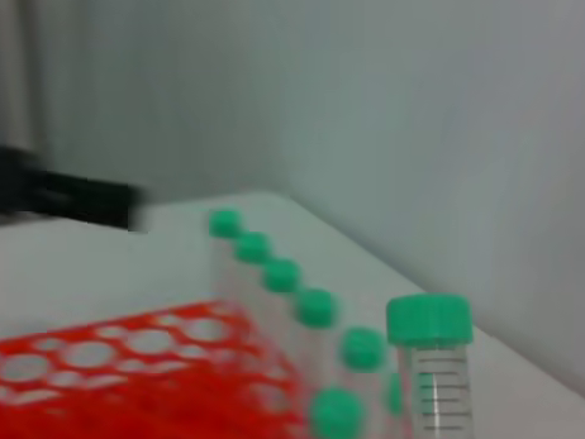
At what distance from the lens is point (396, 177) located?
0.686m

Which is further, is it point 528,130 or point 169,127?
point 169,127

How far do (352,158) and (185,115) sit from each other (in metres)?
0.328

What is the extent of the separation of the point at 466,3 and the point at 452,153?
0.393 feet

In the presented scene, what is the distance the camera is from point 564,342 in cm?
57.7

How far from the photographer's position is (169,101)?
3.313ft

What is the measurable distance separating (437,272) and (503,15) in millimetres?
226

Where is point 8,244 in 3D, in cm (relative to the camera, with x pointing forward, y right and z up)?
(68.0, -25.4, -2.3)

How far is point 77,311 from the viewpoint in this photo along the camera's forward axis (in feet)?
1.938

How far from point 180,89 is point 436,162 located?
444 mm

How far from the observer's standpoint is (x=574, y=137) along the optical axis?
1.750ft

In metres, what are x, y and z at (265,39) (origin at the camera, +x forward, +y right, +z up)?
(0.805, -0.029, 0.191)

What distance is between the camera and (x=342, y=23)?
69.9cm

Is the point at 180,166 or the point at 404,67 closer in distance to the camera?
the point at 404,67

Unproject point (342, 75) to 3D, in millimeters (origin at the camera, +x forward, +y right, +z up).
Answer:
(716, 47, 135)

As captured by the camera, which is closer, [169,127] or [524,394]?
[524,394]

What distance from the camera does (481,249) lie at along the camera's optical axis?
62.5 centimetres

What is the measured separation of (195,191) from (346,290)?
40.3 centimetres

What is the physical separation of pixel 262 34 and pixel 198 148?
22.0cm

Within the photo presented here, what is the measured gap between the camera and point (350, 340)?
358 millimetres

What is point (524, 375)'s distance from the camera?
58.1cm
